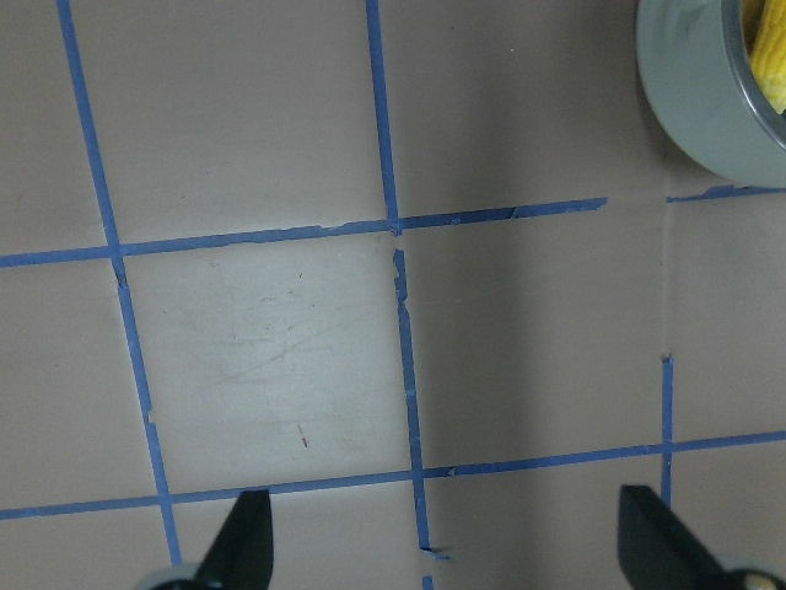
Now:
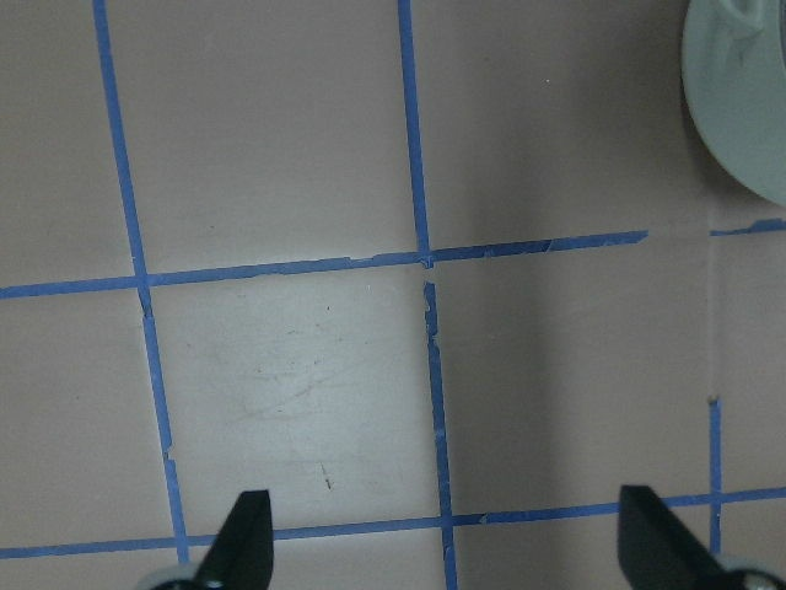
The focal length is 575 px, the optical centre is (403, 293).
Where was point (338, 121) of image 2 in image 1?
[306, 90]
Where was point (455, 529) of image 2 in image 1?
[425, 481]
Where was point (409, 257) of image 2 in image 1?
[379, 225]
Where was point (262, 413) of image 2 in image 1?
[239, 377]
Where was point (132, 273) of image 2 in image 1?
[104, 243]
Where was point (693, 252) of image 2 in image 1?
[650, 218]
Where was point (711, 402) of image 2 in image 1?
[664, 360]
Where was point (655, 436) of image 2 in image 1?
[612, 392]
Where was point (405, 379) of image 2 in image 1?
[377, 342]
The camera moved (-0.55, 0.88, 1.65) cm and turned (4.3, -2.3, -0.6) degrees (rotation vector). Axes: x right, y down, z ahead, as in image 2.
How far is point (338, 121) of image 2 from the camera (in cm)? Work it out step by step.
In image 1: (306, 90)
Lens distortion: small
Corrected for the turn = (306, 90) rotated by (-4.3, 2.3, 0.6) degrees = (333, 138)
Disparity in y = 138 - 121 = 17 px
Pixels from centre = 138 - 293 = -155 px
Depth = (focal length * move down - pixels from centre * move ahead) / disparity = (575 * 0.88 - (-155) * 1.65) / 17 = (506 - (-255.75)) / 17 = 761.75 / 17 = 44.8 cm
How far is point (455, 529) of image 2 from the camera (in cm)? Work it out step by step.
In image 1: (425, 481)
Lens distortion: small
Corrected for the turn = (425, 481) rotated by (-4.3, 2.3, 0.6) degrees = (447, 531)
Disparity in x = 447 - 455 = -8 px, too small to triangulate
Depth by eye ≈ 51.3 cm
